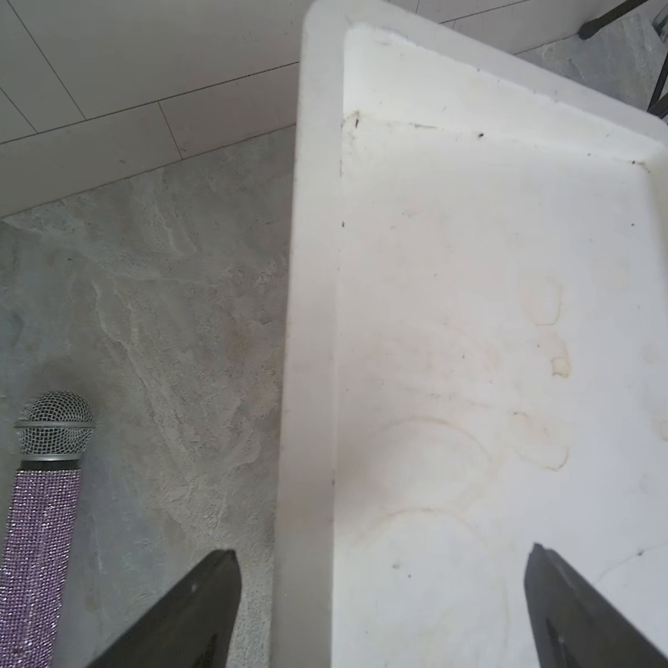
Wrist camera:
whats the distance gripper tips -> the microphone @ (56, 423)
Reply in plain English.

The separation between the fingertips and the microphone @ (56, 423) measures 12.1 in.

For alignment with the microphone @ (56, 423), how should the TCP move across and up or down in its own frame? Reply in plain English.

In the tool frame, pointing the fingers straight at the microphone @ (56, 423) calls for a shift of 9.7 in left and 3.3 in down.

